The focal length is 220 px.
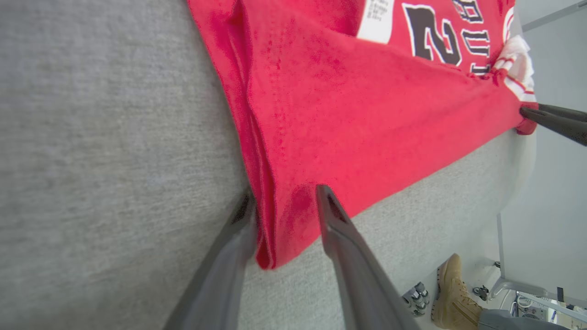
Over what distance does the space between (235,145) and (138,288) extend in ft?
0.219

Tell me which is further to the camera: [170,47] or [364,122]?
[364,122]

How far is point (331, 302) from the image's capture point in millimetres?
133

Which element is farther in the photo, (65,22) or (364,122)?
(364,122)

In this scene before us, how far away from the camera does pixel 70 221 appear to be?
0.231 ft

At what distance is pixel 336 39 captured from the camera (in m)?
0.107

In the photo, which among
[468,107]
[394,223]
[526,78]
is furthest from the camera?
[526,78]

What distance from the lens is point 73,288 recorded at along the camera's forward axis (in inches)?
2.83

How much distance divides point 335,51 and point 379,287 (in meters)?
0.104

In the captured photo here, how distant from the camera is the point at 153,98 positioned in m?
0.081

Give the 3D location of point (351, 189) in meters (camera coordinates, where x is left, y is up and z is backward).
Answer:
(-0.033, -0.008, -0.130)

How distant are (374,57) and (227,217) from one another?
0.116 metres

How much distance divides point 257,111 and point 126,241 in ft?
0.228

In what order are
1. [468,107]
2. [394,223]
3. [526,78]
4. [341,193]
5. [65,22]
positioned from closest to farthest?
[65,22], [341,193], [394,223], [468,107], [526,78]

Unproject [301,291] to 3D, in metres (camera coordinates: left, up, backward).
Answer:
(-0.004, -0.064, -0.123)

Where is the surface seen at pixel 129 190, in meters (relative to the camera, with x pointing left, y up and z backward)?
(0.059, -0.005, -0.079)

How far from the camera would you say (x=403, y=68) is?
0.142 m

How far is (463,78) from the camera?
0.191 meters

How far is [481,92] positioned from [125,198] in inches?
11.37

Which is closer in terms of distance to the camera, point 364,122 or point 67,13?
point 67,13

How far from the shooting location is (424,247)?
0.181m

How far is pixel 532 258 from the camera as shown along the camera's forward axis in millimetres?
1000

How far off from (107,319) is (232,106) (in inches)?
3.63
